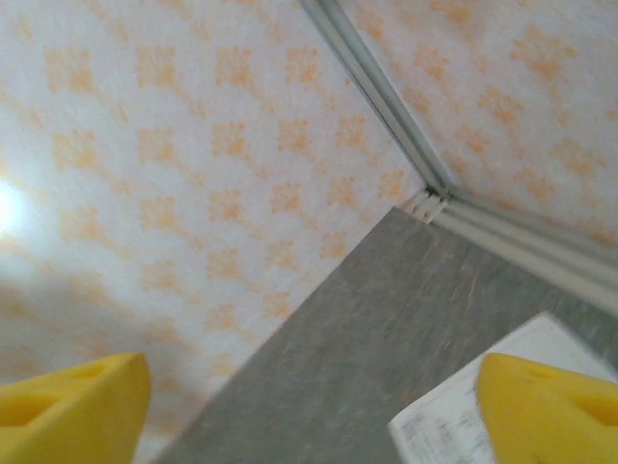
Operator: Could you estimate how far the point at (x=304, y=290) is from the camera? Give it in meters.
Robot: 0.661
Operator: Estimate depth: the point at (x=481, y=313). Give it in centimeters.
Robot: 43.6
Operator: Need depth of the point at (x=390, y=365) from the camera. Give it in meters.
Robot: 0.468
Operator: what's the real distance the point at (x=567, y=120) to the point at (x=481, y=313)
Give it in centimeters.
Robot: 22.2
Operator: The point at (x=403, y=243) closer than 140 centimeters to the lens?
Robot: yep
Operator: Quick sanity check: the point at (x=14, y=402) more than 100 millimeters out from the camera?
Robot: nope
